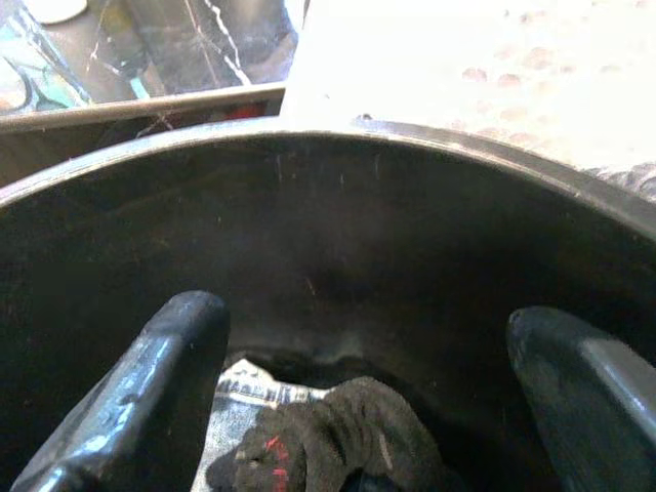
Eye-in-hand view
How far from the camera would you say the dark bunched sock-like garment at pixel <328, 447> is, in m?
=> 0.179 meters.
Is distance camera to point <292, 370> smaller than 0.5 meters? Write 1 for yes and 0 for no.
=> 1
